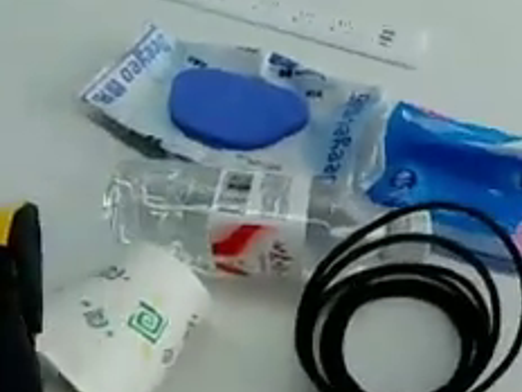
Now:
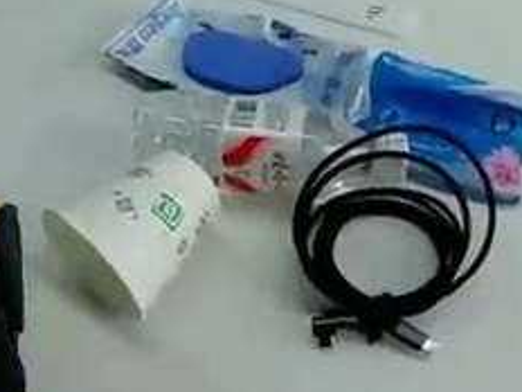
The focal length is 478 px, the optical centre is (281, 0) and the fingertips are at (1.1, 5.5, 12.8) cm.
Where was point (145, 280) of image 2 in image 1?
out of view
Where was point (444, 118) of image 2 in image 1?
[469, 180]
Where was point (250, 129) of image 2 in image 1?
[244, 214]
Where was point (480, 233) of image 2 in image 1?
[512, 318]
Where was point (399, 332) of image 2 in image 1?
out of view
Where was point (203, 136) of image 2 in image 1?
[188, 219]
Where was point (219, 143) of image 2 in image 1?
[207, 230]
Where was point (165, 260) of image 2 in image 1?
[147, 374]
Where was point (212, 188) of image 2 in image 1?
[200, 287]
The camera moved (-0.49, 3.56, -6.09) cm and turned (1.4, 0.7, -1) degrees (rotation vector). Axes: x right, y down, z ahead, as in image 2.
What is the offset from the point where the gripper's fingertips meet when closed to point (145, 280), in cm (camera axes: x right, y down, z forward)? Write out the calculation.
Same point in image 1: out of view, so can't triangulate
Depth by eye ≈ 19.7 cm
Right of the camera ≈ -6.6 cm
Down from the camera ≈ 13.6 cm
From the fingertips = (right, down, depth) - fingertips = (-6.6, 13.6, 19.7) - (1.1, 5.5, 12.8) = (-7.7, 8.1, 6.9) cm
If I closed now, would that point be between the fingertips? no
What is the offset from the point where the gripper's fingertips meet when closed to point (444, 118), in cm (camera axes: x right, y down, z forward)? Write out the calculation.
Same point in image 1: (469, 180)
Lens distortion: too large to triangulate
Depth by eye ≈ 33.1 cm
Right of the camera ≈ 12.0 cm
Down from the camera ≈ 8.7 cm
From the fingertips = (right, down, depth) - fingertips = (12.0, 8.7, 33.1) - (1.1, 5.5, 12.8) = (10.9, 3.2, 20.3) cm
If I closed now, would that point be between the fingertips? no
